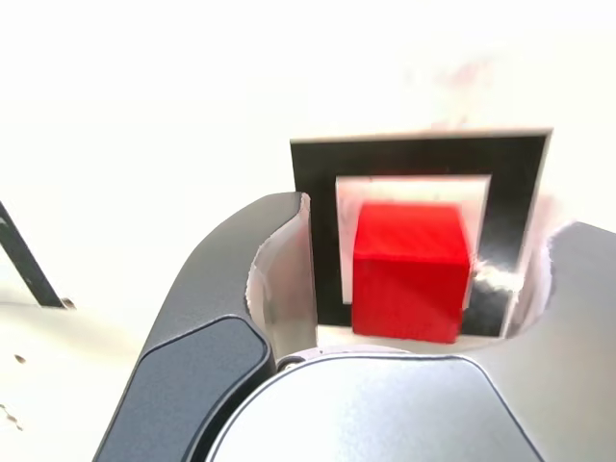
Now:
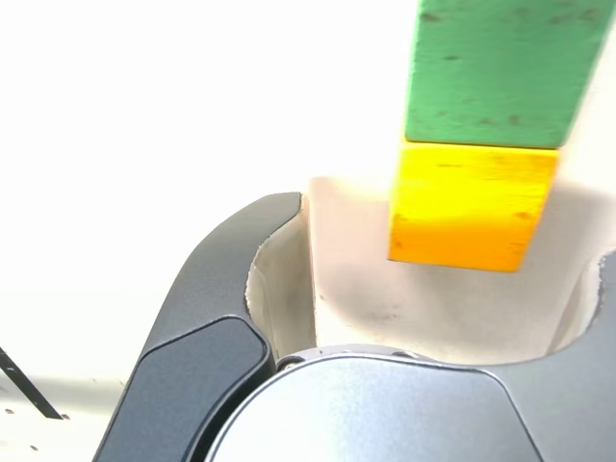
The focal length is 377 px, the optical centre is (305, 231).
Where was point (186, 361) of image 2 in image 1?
on the gripper
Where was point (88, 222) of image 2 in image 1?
out of view
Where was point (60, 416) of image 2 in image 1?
[60, 302]
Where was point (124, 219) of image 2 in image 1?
out of view
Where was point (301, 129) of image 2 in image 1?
out of view
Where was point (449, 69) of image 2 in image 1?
out of view
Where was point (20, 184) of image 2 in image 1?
out of view
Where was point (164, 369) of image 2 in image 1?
on the gripper
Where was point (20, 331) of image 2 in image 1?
[18, 143]
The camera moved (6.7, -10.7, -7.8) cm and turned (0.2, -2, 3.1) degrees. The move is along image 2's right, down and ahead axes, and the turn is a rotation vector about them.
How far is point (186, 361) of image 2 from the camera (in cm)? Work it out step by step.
Match in image 1: it moves with the camera, so can't triangulate
Estimated depth ≈ 6.7 cm
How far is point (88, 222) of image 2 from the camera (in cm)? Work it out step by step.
Match in image 1: out of view, so can't triangulate
Estimated depth ≈ 19.8 cm
